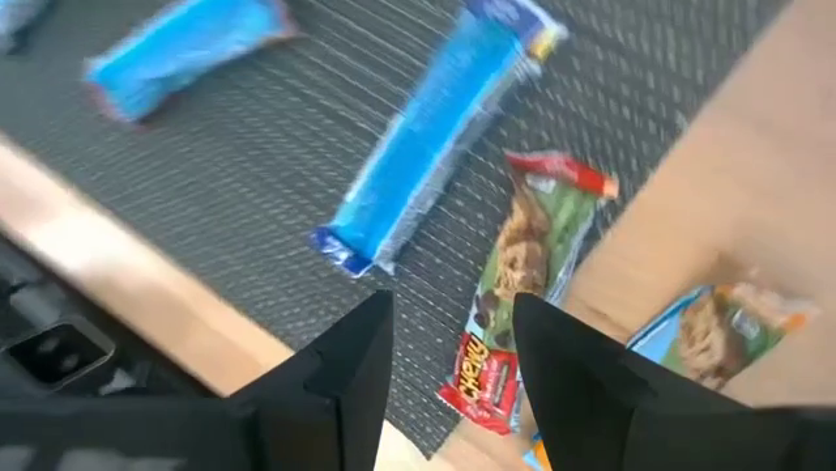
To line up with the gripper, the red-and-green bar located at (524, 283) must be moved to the left in this image.
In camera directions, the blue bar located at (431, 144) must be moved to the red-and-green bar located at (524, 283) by 3.8 centimeters to the right, 5.9 centimeters down and 0.9 centimeters back.
